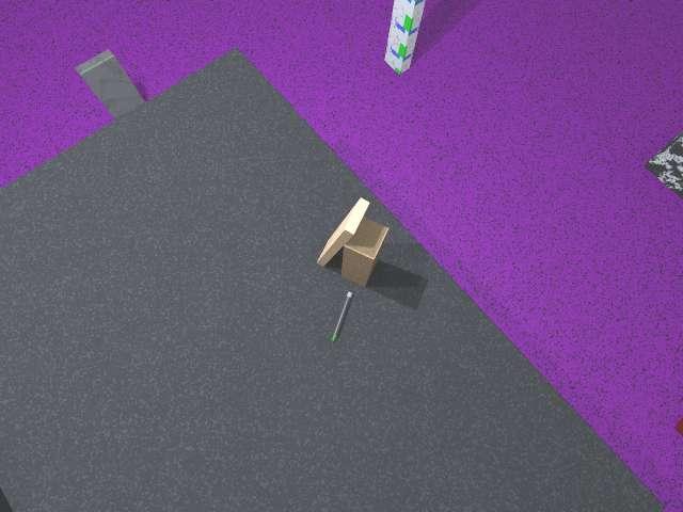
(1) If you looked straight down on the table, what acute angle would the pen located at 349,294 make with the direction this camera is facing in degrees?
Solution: 16 deg
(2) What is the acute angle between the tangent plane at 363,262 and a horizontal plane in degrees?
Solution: 90 deg
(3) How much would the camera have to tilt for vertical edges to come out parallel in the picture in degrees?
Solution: 72 deg
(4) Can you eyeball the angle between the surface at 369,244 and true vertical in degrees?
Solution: 90 deg
